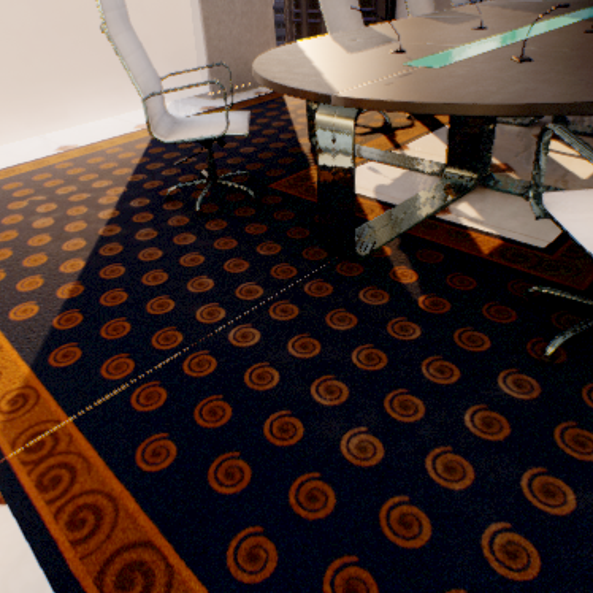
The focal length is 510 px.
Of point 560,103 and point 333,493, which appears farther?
point 560,103

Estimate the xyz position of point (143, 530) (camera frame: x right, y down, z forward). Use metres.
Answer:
(-0.39, 0.57, 1.32)

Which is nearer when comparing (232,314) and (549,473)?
(549,473)

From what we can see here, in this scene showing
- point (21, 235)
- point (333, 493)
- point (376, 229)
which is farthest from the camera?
point (21, 235)

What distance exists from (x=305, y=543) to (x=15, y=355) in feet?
4.21

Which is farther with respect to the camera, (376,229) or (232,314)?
(376,229)

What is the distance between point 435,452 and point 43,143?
13.8 feet

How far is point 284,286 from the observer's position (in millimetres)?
2179

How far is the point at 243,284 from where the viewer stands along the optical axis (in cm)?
221

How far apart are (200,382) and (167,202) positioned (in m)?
1.60

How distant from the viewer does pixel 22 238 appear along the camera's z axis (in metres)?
2.69

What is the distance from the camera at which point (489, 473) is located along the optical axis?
4.63 ft

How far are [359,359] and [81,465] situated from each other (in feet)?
3.03

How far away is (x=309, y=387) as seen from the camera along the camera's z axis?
1689mm

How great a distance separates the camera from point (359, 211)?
274cm

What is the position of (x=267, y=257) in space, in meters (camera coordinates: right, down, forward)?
(-0.14, -0.19, 2.39)

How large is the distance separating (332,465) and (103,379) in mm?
839

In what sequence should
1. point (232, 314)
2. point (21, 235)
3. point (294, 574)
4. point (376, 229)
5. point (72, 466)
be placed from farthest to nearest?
point (21, 235) → point (376, 229) → point (232, 314) → point (72, 466) → point (294, 574)

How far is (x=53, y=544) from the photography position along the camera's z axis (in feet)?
4.25

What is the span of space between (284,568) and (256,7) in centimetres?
544

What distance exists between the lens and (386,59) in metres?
2.50

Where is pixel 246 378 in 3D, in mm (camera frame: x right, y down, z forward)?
(-173, 265, 1738)

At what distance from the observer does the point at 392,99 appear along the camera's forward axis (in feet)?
5.94
